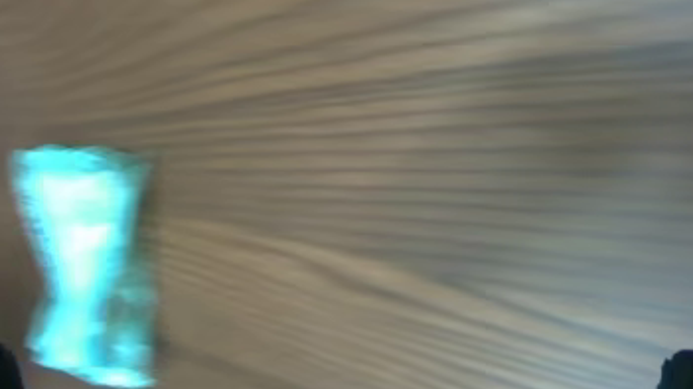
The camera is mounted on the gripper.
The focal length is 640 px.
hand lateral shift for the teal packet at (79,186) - Left 14.4 cm
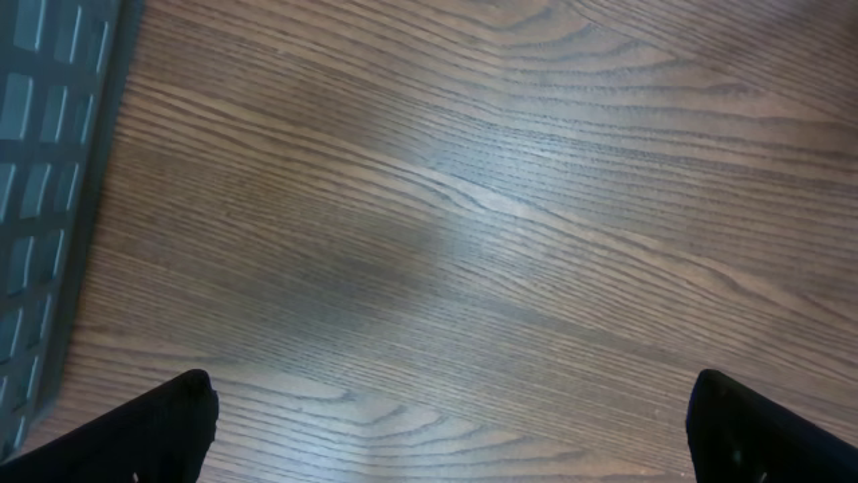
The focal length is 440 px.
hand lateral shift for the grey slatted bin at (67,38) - Left 15.9 cm
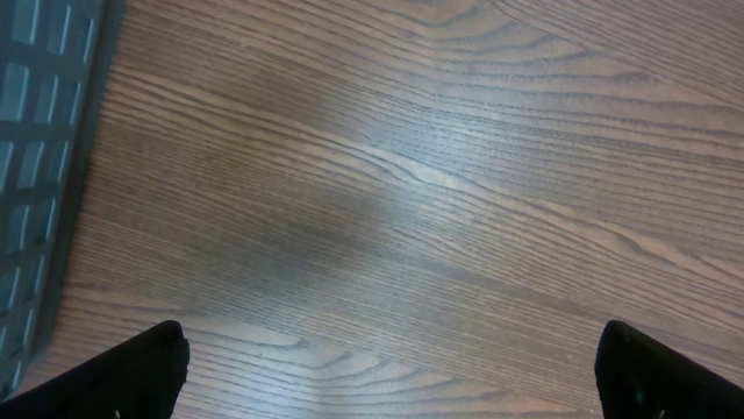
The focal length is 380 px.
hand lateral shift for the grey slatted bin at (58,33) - Left 15.9 cm
